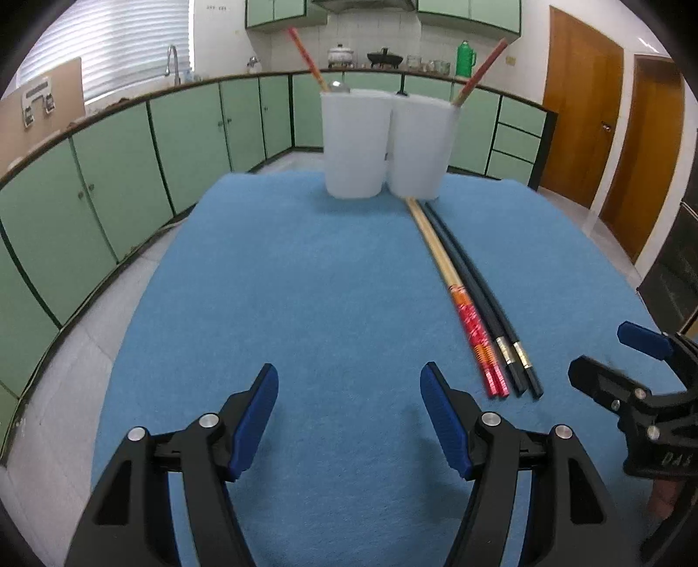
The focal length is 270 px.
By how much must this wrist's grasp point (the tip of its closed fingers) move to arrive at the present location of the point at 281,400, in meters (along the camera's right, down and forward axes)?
(-0.035, 0.021, 0.001)

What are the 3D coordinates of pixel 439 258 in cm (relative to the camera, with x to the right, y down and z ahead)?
(7.6, -3.2, 21.2)

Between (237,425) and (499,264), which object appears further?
(499,264)

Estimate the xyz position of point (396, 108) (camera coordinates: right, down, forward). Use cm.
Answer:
(4.7, -18.2, 20.9)

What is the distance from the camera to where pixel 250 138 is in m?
1.526

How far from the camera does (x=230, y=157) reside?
140.7 centimetres

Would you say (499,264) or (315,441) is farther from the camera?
(499,264)

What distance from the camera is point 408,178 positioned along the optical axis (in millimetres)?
275

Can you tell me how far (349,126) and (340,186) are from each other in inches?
2.81

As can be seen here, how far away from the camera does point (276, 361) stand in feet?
0.486

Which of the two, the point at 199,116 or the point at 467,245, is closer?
the point at 467,245

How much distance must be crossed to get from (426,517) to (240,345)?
14.3cm

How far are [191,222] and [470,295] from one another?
0.296m

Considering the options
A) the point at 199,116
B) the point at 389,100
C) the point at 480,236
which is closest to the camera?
the point at 389,100

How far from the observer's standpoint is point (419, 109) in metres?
0.207

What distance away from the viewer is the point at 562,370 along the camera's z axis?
0.140 meters

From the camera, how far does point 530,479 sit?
0.094 metres

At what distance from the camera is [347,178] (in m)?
0.269

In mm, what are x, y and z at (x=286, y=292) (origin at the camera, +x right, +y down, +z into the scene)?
(-44, -3, 187)

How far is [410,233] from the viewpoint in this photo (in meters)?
0.244

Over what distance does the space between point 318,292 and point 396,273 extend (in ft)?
0.204

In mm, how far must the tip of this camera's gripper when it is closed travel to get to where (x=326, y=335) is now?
36

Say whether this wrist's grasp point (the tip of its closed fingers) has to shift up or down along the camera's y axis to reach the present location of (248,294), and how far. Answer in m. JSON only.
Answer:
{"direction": "up", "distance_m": 0.036}

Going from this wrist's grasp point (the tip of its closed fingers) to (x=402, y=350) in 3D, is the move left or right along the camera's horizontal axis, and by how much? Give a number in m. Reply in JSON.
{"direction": "right", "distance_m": 0.032}

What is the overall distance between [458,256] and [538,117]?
202.6 cm

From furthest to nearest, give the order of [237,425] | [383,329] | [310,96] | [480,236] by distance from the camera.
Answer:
[310,96], [480,236], [383,329], [237,425]

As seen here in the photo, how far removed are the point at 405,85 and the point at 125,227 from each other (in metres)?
1.965
